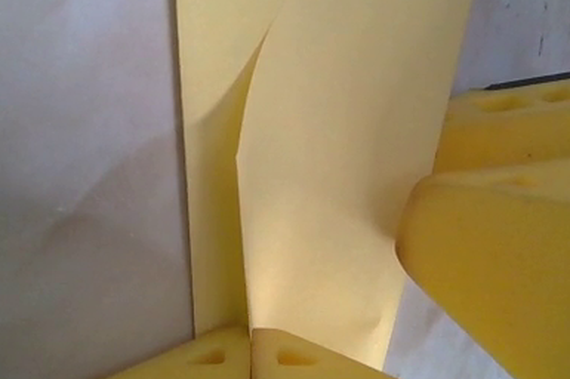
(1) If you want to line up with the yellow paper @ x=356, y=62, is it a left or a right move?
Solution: right
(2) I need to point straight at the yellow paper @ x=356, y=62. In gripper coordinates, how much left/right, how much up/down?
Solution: 1.7 cm to the right and 4.2 cm up
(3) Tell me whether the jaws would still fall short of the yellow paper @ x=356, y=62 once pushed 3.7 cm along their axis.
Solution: nope
